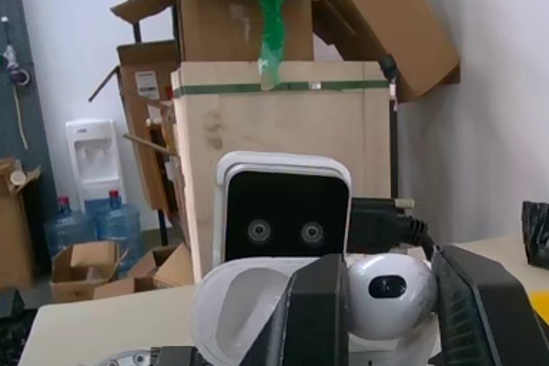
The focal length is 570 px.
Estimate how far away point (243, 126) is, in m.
1.089
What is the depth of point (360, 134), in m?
1.159
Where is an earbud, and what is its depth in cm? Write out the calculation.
Location: (392, 286)
Endpoints: (391, 254), (393, 338)
Span in pixels = sqrt((393 - 391)**2 + (338 - 254)**2) = 84 px
True span ~ 1.5 cm
Distance from the camera = focal length * true span / span in pixels = 570 * 1.5 / 84 = 10.2 cm
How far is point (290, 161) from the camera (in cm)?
19.4
